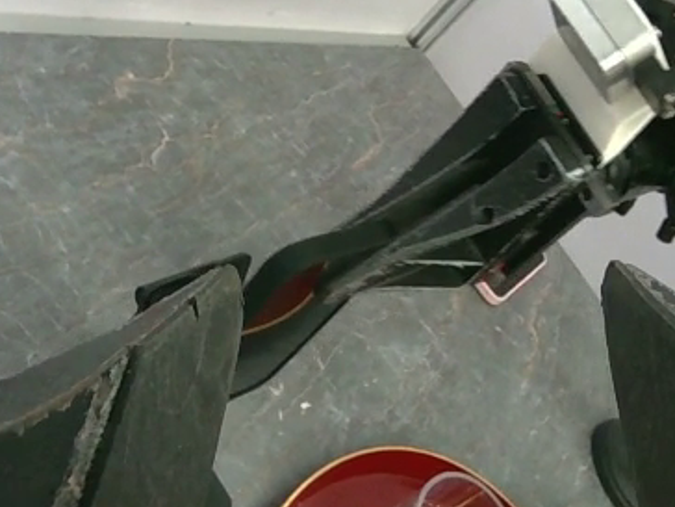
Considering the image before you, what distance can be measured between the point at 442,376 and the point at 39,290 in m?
0.33

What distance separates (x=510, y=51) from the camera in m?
0.94

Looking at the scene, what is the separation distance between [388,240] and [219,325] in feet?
0.64

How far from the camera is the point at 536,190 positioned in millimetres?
295

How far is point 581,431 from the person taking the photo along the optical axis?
2.358ft

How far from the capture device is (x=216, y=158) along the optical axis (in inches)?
24.57

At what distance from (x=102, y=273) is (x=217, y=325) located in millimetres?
388

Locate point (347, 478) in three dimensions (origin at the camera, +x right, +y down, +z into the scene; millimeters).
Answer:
(9, 153, 517)

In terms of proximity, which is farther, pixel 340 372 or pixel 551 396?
pixel 551 396

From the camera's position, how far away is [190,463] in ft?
0.41

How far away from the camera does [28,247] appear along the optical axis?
1.580ft

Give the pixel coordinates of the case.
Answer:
[509,283]

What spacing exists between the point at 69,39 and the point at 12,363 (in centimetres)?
28.4

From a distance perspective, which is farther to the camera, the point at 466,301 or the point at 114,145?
the point at 466,301

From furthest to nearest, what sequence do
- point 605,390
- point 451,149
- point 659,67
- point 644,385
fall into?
point 605,390 → point 451,149 → point 659,67 → point 644,385

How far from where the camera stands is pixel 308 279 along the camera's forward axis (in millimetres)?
331

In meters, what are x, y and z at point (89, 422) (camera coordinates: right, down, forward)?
(-0.028, 0.019, 0.089)

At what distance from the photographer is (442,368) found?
649mm
